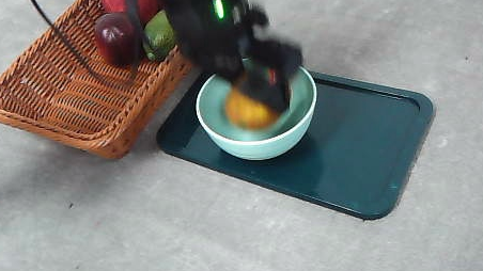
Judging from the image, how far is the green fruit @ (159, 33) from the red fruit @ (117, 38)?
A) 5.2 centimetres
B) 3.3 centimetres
A

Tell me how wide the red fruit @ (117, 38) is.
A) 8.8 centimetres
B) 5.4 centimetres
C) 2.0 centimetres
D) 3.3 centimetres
B

